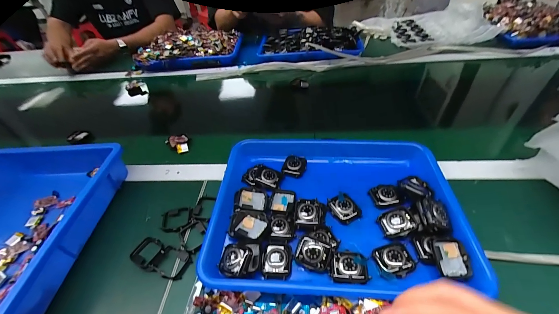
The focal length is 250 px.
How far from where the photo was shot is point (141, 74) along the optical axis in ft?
2.70

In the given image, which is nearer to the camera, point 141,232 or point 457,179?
point 457,179

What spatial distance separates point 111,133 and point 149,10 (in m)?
0.54

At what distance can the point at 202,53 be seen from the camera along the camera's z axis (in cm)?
81.9

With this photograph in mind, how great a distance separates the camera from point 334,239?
32.1 centimetres

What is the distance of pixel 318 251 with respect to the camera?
0.991 feet

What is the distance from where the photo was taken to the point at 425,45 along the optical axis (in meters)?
0.75

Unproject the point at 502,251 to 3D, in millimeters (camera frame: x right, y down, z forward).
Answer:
(287, 122, 320)

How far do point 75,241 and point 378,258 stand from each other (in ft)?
1.37

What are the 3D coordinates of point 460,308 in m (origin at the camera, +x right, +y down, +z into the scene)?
(0.106, 0.089, 0.145)

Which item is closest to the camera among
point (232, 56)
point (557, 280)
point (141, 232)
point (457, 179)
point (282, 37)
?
point (557, 280)

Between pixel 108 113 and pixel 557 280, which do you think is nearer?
pixel 557 280

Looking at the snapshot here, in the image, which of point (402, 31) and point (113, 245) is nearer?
point (113, 245)

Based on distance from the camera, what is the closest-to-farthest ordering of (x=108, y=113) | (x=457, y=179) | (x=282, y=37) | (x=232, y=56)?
(x=457, y=179)
(x=232, y=56)
(x=282, y=37)
(x=108, y=113)

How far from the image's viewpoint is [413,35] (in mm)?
803

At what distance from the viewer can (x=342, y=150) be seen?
0.44 m

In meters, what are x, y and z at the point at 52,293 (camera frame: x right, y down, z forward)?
(-0.307, 0.185, 0.336)

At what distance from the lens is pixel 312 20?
98.6 centimetres

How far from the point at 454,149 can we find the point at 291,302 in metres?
2.01

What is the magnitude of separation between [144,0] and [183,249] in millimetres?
1093

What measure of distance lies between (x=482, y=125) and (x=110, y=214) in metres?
1.97

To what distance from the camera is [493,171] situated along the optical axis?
1.268ft

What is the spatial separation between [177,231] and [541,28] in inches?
40.92
